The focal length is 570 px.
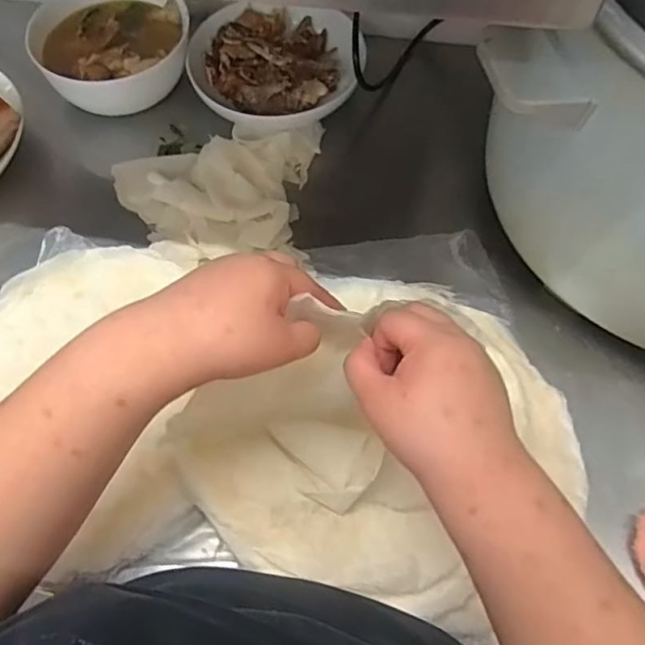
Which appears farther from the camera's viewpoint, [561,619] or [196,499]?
[196,499]

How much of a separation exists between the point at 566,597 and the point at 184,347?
0.224 metres

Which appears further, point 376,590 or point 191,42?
point 191,42

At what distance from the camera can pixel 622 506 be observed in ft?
1.637

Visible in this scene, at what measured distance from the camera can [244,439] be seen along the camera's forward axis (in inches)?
17.65

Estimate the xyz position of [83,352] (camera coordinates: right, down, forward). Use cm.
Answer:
(-13.0, 1.6, 29.9)

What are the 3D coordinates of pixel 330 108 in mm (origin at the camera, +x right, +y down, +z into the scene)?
(8, -241, 641)

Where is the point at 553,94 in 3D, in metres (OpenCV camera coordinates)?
(0.151, -0.152, 0.395)

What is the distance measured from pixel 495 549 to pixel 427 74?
1.898 feet

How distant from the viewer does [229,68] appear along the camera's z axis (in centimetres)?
64.3

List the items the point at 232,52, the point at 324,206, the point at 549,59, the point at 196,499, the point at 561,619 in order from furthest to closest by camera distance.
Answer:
the point at 324,206 → the point at 232,52 → the point at 196,499 → the point at 549,59 → the point at 561,619

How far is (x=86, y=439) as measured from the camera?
29.3cm

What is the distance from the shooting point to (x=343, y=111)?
0.699 m

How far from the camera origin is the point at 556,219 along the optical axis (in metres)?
0.493

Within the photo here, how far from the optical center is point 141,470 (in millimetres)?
449

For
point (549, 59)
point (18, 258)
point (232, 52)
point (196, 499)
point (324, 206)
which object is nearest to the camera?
point (549, 59)

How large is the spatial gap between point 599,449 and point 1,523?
1.535ft

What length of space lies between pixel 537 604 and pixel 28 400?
0.909 feet

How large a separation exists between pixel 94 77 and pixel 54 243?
0.676 feet

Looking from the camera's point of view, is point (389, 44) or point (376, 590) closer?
point (376, 590)

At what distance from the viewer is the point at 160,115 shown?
66.2 centimetres

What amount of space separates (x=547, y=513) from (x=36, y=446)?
0.870ft

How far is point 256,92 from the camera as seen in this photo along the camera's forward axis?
651 millimetres
